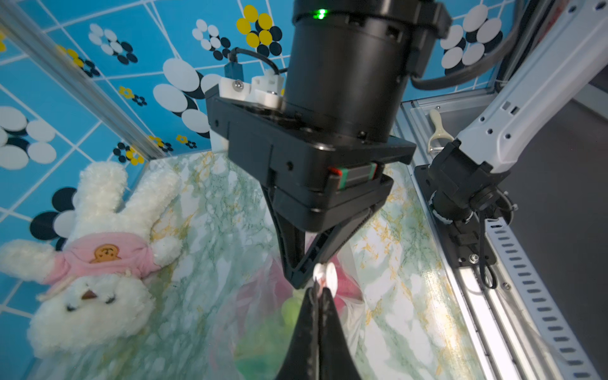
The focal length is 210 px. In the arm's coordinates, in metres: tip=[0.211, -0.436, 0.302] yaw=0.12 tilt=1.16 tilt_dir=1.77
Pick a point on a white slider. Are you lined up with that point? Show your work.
White slider: pixel (326, 274)
Spot straight below the gripper: (348, 344)
Gap right in the picture ≈ 0.005 m, ignoring height (the point only appears left of the landing spot because of the viewpoint)
Gap up in the picture ≈ 0.015 m
Picture right, in the arm's axes = (cos(yaw), sin(yaw)) = (cos(0.12), sin(0.12)) = (0.993, 0.120)
Picture up, in the arm's axes = (-sin(yaw), cos(yaw)) = (-0.120, 0.993)
Move = gap right × picture right + gap up × picture up = 0.005 × (0.993, 0.120) + 0.015 × (-0.120, 0.993) = (0.003, 0.015) m
Goal = tip + move = (0.211, -0.436) + (0.003, 0.015) = (0.214, -0.421) m
Distance to move = √(0.003² + 0.015²) = 0.015 m
Lined up (within 0.02 m)? 0.015 < 0.02, so yes
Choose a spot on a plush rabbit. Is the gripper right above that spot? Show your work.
Plush rabbit: pixel (98, 263)
Spot straight below the gripper: (348, 344)
Gap right in the picture ≈ -0.392 m
Gap up in the picture ≈ 0.098 m
Picture right, in the arm's axes = (cos(yaw), sin(yaw)) = (cos(0.12), sin(0.12)) = (0.993, 0.120)
Picture up, in the arm's axes = (-sin(yaw), cos(yaw)) = (-0.120, 0.993)
Move = gap right × picture right + gap up × picture up = -0.392 × (0.993, 0.120) + 0.098 × (-0.120, 0.993) = (-0.401, 0.050) m
Goal = tip + move = (0.211, -0.436) + (-0.401, 0.050) = (-0.190, -0.386) m
Distance to move = √((-0.401)² + 0.050²) = 0.404 m
Lined up (within 0.02 m)? 0.404 ≥ 0.02, so no
